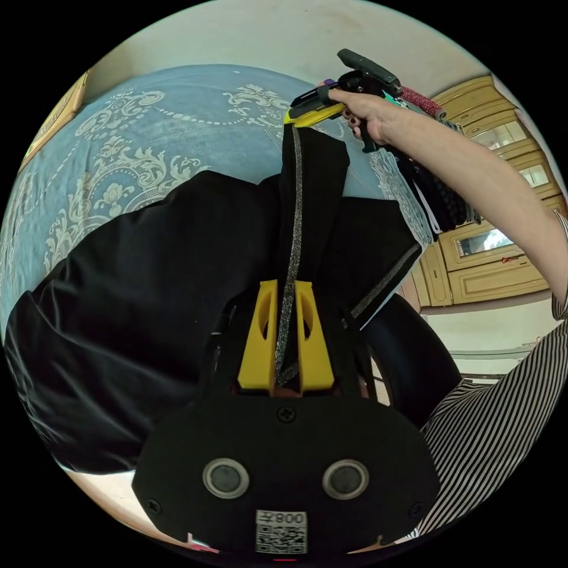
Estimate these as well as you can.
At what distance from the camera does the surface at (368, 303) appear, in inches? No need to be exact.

9 in

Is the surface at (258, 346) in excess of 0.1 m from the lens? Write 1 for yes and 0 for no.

0

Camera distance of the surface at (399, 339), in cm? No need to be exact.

27 cm

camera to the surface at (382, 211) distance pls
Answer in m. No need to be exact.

0.29 m

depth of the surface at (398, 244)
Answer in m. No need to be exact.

0.28 m

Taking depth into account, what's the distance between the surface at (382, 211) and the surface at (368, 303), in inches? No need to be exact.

8 in

